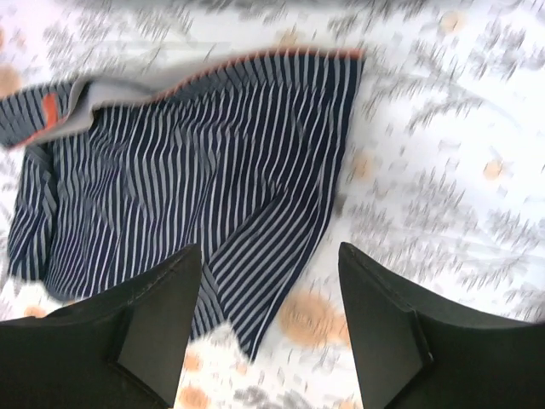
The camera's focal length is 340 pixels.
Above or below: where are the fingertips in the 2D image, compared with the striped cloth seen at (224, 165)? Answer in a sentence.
In the 2D image, the fingertips are below the striped cloth seen at (224, 165).
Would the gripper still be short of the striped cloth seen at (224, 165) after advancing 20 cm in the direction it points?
No.
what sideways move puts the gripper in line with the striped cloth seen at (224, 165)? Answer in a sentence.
To be in line with the striped cloth seen at (224, 165), the fingertips should slide 3.5 cm left.
